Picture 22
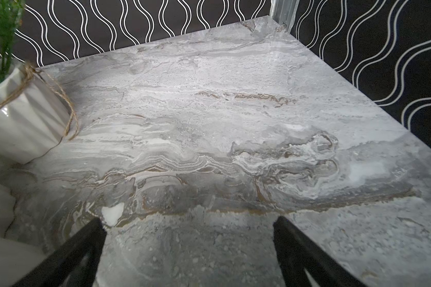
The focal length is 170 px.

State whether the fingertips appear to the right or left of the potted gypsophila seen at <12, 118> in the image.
right
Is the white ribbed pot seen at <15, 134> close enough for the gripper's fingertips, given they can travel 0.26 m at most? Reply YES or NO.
YES
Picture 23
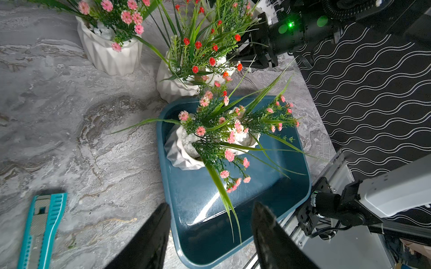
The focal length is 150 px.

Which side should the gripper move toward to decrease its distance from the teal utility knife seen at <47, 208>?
left
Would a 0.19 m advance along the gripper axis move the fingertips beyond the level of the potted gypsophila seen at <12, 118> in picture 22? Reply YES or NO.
YES
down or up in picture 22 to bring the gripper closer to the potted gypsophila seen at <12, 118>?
up
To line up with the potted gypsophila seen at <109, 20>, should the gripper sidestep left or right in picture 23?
left
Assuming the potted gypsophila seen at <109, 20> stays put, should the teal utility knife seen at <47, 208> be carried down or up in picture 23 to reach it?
up
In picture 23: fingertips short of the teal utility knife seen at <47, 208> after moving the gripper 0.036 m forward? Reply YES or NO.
YES
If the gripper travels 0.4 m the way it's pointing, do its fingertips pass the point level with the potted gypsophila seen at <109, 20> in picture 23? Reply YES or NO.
YES
